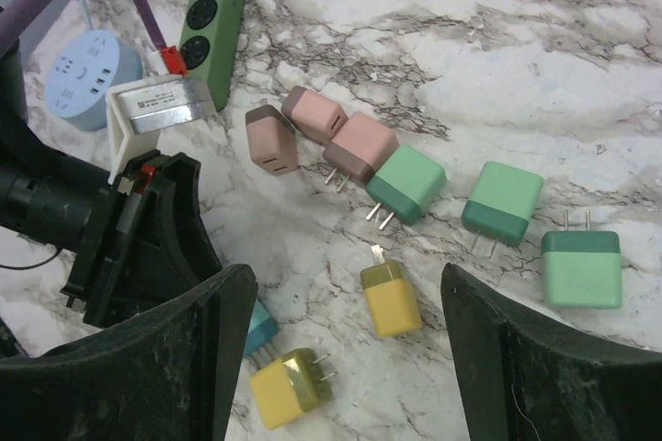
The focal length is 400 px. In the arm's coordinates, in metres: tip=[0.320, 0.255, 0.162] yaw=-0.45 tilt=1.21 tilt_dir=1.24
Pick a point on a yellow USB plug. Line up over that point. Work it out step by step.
Yellow USB plug: at (391, 299)
Where the gripper would land: (404, 304)
Offset right in the image ≈ -0.009 m
Offset up in the image ≈ 0.005 m
Image right, in the arm's axes = (cos(yaw), sin(yaw)) = (cos(-0.45), sin(-0.45)) = (0.900, -0.435)
Image up, in the arm's axes = (-sin(yaw), cos(yaw)) = (0.435, 0.900)
Move = offset right × image right + offset up × image up = -0.009 × (0.900, -0.435) + 0.005 × (0.435, 0.900) = (-0.006, 0.008) m
Goal = tip + move = (0.320, 0.255) + (-0.006, 0.008) = (0.314, 0.263) m
Length of the move = √((-0.006)² + 0.008²) = 0.010 m
Lined up already (within 0.02 m)? 0.010 < 0.02, so yes
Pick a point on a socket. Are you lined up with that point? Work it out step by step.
Socket: at (96, 64)
Where the gripper would land: (404, 304)
Offset right in the image ≈ -0.325 m
Offset up in the image ≈ 0.267 m
Image right, in the arm's axes = (cos(yaw), sin(yaw)) = (cos(-0.45), sin(-0.45)) = (0.900, -0.435)
Image up, in the arm's axes = (-sin(yaw), cos(yaw)) = (0.435, 0.900)
Move = offset right × image right + offset up × image up = -0.325 × (0.900, -0.435) + 0.267 × (0.435, 0.900) = (-0.176, 0.382) m
Goal = tip + move = (0.320, 0.255) + (-0.176, 0.382) = (0.144, 0.637) m
Length of the move = √((-0.176)² + 0.382²) = 0.421 m
Lined up (within 0.02 m)? 0.421 ≥ 0.02, so no
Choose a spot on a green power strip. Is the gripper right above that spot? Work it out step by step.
Green power strip: at (212, 20)
Where the gripper would land: (404, 304)
Offset right in the image ≈ -0.175 m
Offset up in the image ≈ 0.277 m
Image right, in the arm's axes = (cos(yaw), sin(yaw)) = (cos(-0.45), sin(-0.45)) = (0.900, -0.435)
Image up, in the arm's axes = (-sin(yaw), cos(yaw)) = (0.435, 0.900)
Move = offset right × image right + offset up × image up = -0.175 × (0.900, -0.435) + 0.277 × (0.435, 0.900) = (-0.037, 0.325) m
Goal = tip + move = (0.320, 0.255) + (-0.037, 0.325) = (0.283, 0.580) m
Length of the move = √((-0.037)² + 0.325²) = 0.327 m
Lined up (within 0.02 m)? 0.327 ≥ 0.02, so no
